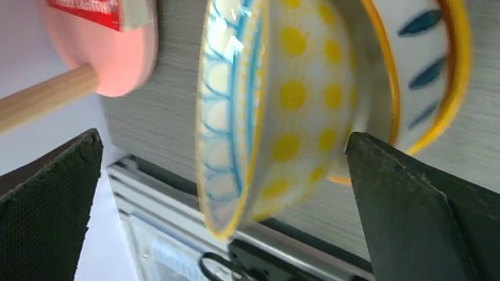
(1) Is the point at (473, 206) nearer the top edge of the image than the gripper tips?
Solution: No.
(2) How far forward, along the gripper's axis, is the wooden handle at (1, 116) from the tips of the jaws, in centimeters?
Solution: Along the gripper's pointing direction, the wooden handle at (1, 116) lies ahead of the fingertips by 12.8 centimeters.
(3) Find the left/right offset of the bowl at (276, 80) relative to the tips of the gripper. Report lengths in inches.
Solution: The lateral move that lines the hand up with the bowl at (276, 80) is 0.6 inches to the right.
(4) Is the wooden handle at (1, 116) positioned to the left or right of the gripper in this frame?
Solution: To reach the wooden handle at (1, 116), the hand has to go left.
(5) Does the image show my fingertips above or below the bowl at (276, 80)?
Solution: In the image, the fingertips are below the bowl at (276, 80).
